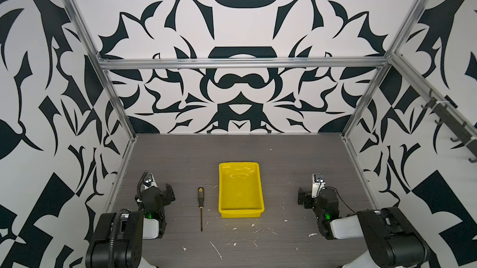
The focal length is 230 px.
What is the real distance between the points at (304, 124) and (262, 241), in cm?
68.7
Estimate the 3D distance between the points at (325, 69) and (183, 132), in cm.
77.7
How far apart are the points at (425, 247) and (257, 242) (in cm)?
52.4
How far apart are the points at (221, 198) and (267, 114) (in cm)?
53.7
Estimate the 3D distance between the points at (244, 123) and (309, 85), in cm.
37.5
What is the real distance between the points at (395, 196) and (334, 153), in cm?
34.0
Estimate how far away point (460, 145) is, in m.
0.663
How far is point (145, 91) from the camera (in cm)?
107.3
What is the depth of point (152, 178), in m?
0.842
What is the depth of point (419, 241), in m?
0.470
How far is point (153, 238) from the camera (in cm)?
66.9
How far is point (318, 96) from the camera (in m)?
1.103
